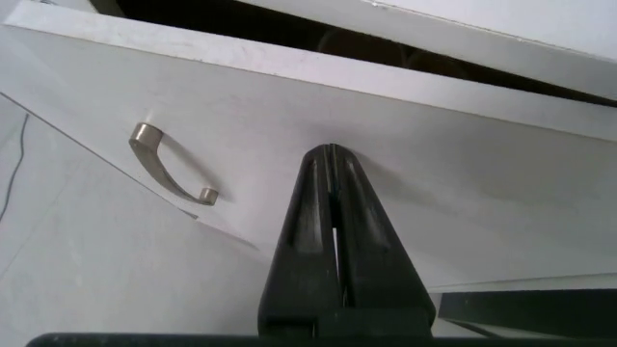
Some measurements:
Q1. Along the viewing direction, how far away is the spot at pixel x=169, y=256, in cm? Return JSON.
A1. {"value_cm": 93.1}

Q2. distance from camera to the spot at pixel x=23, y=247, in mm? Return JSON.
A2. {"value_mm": 974}

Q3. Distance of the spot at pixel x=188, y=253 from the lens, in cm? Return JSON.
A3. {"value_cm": 92.9}

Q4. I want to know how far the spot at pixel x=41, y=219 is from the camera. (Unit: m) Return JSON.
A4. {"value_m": 1.004}

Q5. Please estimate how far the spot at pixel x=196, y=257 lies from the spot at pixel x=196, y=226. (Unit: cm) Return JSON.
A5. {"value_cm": 9.4}

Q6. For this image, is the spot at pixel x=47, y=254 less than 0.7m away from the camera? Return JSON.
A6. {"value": false}

